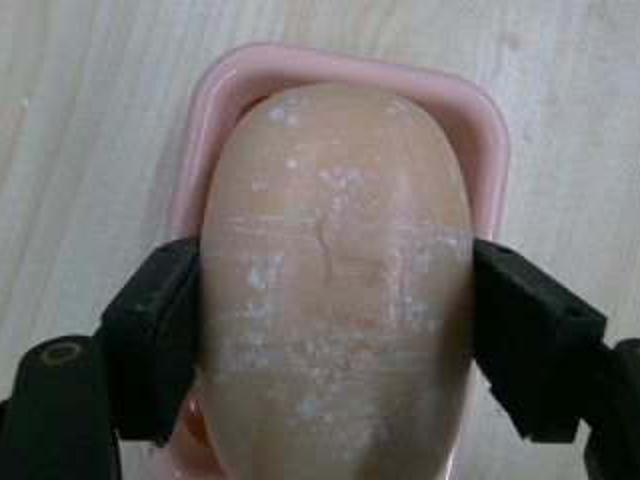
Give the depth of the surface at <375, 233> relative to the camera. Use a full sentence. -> Seen from the camera, the surface at <375, 233> lies at a depth of 7.6 cm.
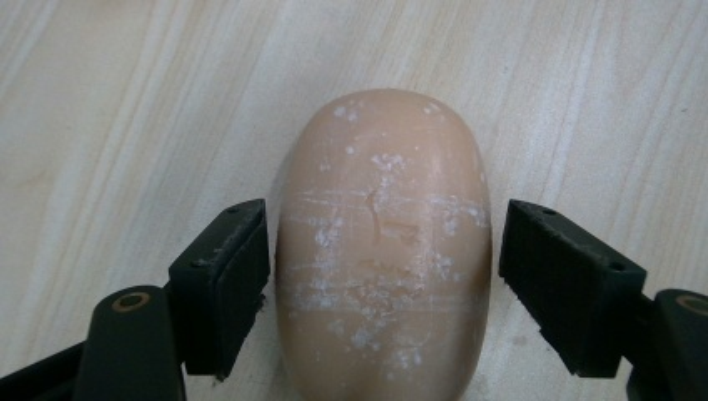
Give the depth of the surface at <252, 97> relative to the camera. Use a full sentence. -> Seen from the camera, the surface at <252, 97> lies at a depth of 12.3 cm.
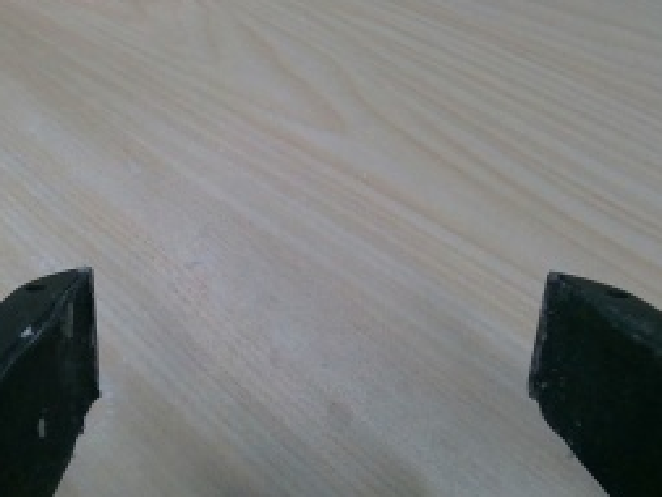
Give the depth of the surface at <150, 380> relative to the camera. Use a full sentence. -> Seen from the camera, the surface at <150, 380> lies at a depth of 13.7 cm.
